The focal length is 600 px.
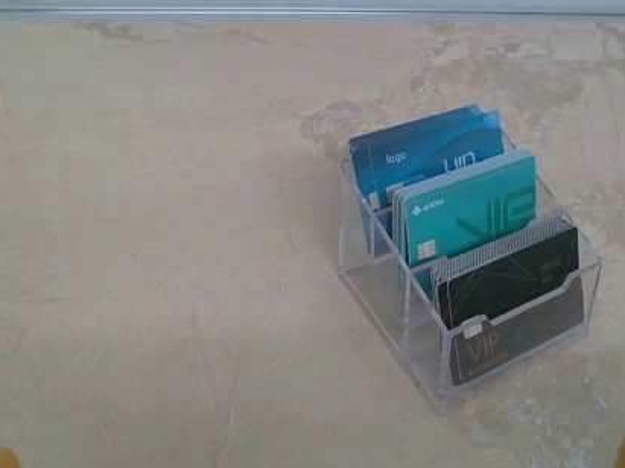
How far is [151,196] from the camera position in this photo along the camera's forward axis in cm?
35.4

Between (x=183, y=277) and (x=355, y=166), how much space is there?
110 mm

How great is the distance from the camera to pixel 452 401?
0.29 meters

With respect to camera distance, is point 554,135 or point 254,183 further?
point 554,135

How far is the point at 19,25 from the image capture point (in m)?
0.46

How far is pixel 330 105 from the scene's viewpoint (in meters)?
0.43

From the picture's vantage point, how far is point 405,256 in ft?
0.95

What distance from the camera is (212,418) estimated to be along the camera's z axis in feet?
0.88

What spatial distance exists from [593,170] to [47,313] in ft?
1.19

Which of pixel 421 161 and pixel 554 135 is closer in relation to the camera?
pixel 421 161

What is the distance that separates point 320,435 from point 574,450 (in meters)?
0.12

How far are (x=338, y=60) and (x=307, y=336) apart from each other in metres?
0.26

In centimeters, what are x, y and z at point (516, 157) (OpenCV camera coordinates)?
(10.6, -4.0, 31.0)

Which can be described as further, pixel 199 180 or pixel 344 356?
pixel 199 180

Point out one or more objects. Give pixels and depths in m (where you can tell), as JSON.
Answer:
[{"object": "clear plastic rack", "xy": [435, 347]}, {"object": "credit cards", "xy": [473, 215], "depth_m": 0.301}]

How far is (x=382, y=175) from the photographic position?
0.30 m

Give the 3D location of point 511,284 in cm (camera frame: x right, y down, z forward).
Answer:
(9.6, 2.5, 28.4)

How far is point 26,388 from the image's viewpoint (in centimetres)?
26.7
